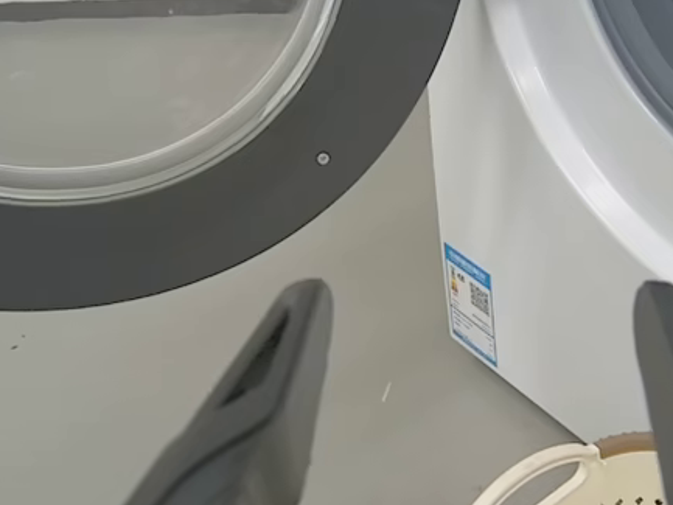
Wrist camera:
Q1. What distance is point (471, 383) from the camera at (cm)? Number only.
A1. 73.9

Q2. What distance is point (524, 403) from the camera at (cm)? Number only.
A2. 70.1

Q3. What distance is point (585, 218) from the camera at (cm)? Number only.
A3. 50.1

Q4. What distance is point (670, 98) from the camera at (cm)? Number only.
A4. 42.4

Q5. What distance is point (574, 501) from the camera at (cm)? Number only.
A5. 46.7

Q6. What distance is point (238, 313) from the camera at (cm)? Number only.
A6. 88.0

